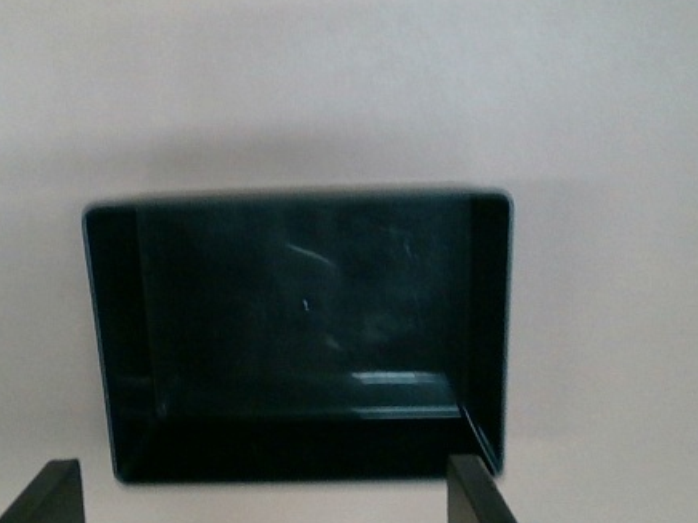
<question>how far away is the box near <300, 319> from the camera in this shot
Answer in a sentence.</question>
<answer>It's roughly 0.58 meters from the lens.</answer>
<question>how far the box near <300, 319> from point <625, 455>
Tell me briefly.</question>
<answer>Around 0.34 meters, point to point.</answer>
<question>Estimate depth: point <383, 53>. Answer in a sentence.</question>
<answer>It's roughly 0.52 meters from the lens.</answer>
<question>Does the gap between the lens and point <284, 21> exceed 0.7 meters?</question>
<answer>no</answer>
